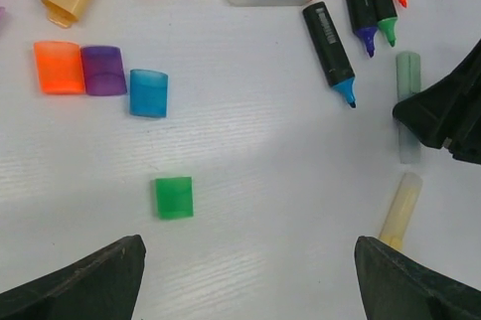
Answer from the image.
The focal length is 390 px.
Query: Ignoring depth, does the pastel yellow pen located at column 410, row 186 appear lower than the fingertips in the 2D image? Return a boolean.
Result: False.
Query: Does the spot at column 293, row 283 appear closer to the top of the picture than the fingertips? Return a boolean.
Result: False.
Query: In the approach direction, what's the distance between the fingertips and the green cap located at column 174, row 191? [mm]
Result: Roughly 102 mm.
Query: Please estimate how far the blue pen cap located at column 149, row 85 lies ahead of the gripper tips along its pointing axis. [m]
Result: Roughly 0.153 m.
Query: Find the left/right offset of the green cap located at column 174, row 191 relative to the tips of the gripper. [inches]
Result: Left 2.3 in.
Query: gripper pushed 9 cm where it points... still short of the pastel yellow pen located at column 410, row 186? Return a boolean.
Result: True
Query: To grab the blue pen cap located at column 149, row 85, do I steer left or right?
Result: Left.
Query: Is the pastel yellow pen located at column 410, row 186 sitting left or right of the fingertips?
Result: Right.
